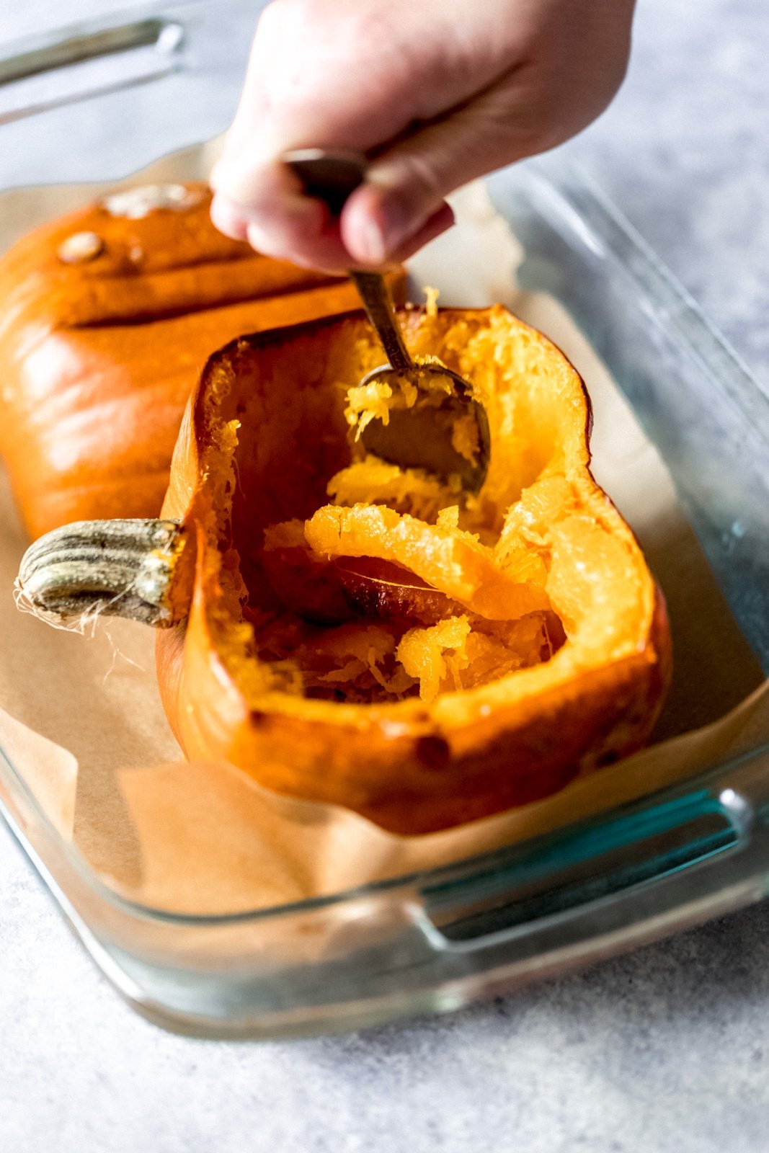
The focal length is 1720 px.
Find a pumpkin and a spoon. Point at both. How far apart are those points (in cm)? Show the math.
Pumpkin: pixel (386, 584), depth ≈ 51.5 cm
Spoon: pixel (428, 380), depth ≈ 53.5 cm
Difference across the image ≈ 6.5 cm
Depth difference = 53.5 − 51.5 = 2.0 cm
Straight-line distance = √(difference across the image² + depth difference²) = √(6.5² + 2.0²) = 6.8 cm
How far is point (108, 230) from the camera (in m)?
0.643
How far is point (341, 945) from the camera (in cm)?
44.9
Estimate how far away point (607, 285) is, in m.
0.673
